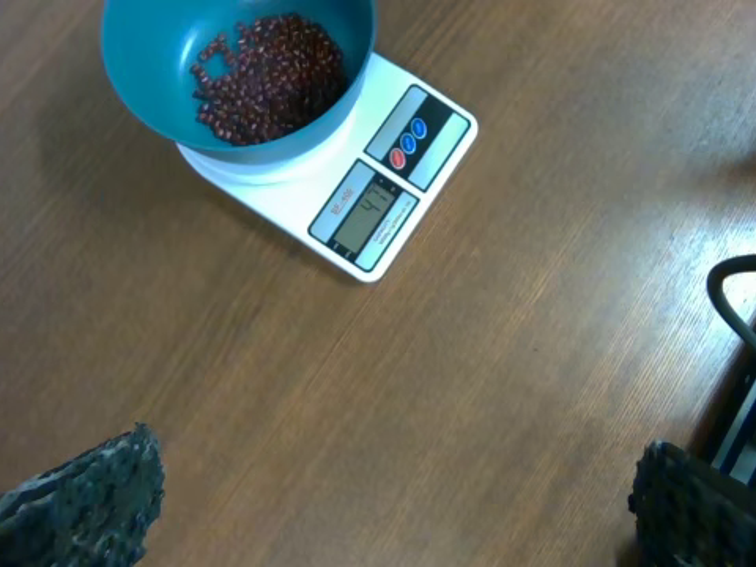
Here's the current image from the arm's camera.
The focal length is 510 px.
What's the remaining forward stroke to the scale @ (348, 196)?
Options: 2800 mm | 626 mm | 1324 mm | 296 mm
296 mm
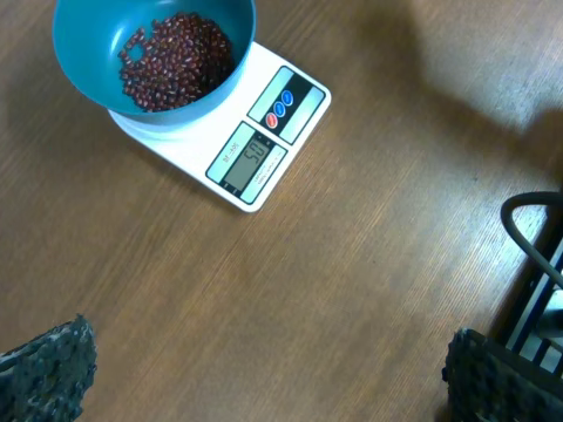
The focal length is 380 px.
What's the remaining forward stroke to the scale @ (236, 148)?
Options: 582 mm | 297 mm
297 mm
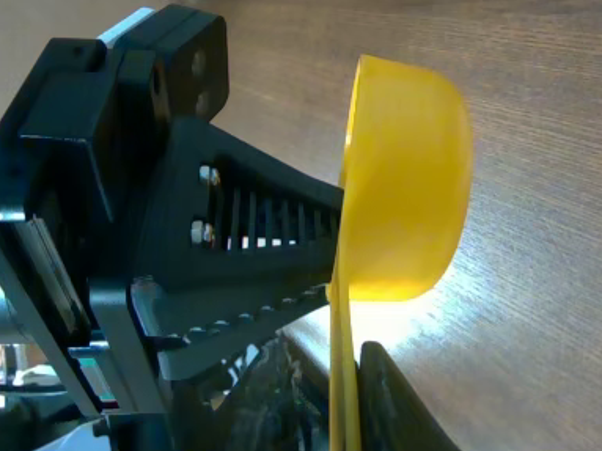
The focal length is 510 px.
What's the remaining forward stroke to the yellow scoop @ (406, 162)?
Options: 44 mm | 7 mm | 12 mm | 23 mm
44 mm
